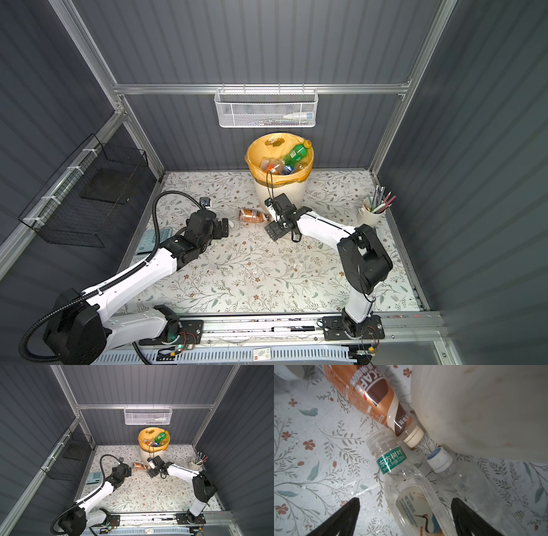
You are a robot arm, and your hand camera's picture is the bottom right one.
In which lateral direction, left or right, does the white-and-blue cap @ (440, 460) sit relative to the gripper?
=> Right
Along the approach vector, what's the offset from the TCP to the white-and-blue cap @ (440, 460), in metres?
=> About 0.042 metres
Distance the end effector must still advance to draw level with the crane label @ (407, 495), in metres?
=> About 0.010 metres
